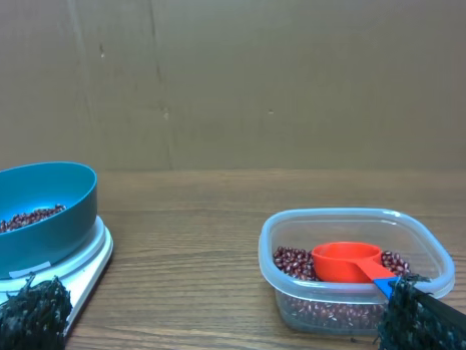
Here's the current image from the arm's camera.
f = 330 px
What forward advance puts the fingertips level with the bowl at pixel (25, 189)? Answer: 30.1 centimeters.
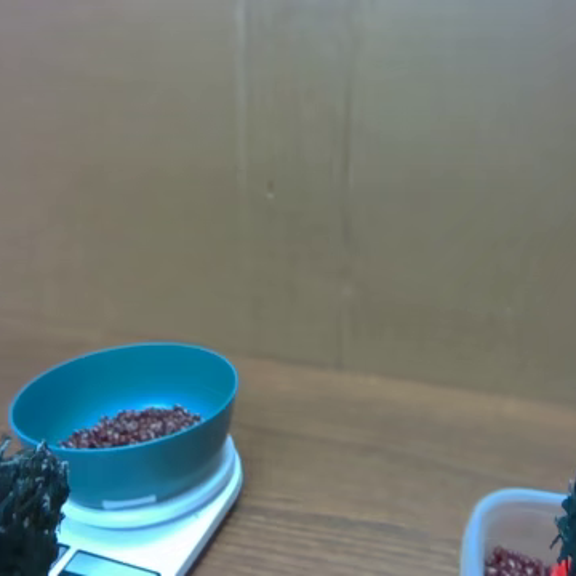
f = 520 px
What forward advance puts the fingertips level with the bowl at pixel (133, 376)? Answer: 32.9 centimeters.
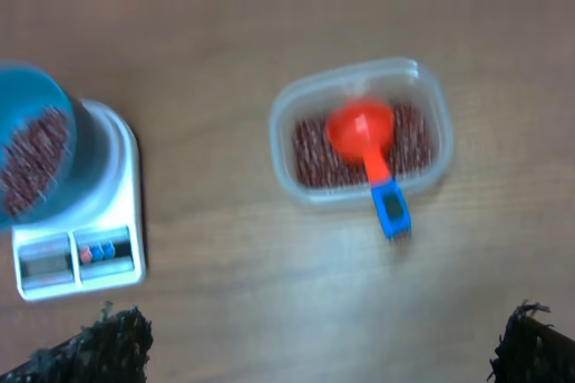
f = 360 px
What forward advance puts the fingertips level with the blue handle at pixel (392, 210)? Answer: 18.8 centimeters.
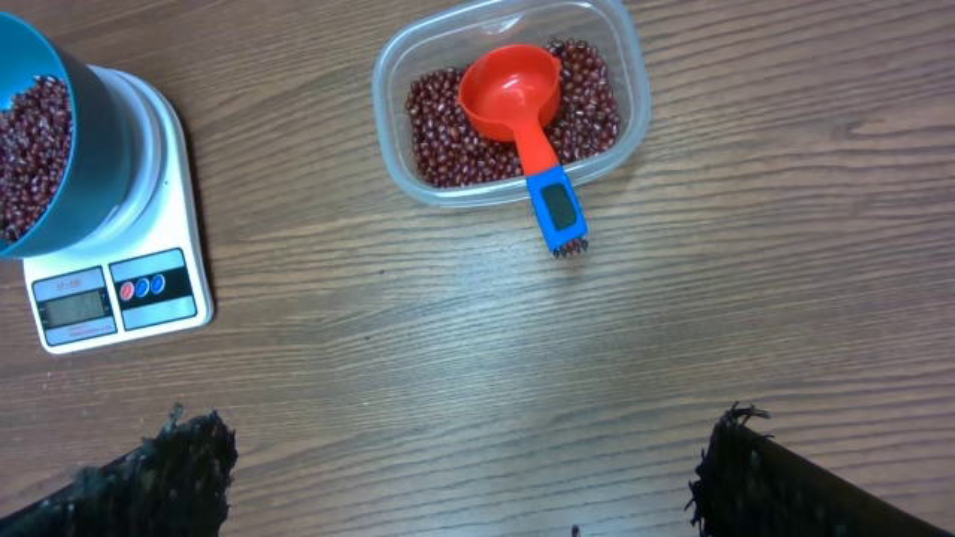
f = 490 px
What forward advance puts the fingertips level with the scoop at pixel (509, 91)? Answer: 27.8 centimeters.
